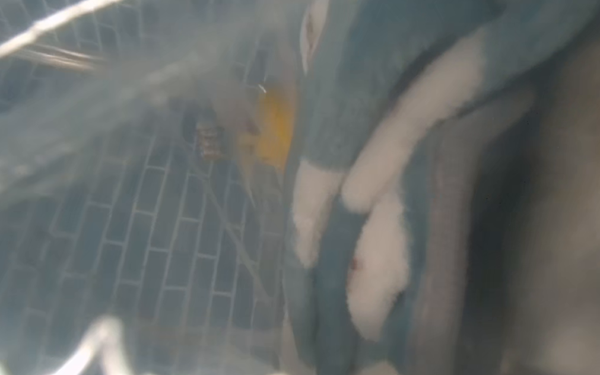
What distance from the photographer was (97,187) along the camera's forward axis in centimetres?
74.2

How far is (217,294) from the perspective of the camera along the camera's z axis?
0.696m

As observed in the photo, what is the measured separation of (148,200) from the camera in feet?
2.437

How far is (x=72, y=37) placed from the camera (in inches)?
30.11

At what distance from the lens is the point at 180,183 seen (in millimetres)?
749

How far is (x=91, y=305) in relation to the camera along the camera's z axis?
2.208 feet

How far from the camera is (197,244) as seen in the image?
72.5cm

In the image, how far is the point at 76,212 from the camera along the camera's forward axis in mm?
725
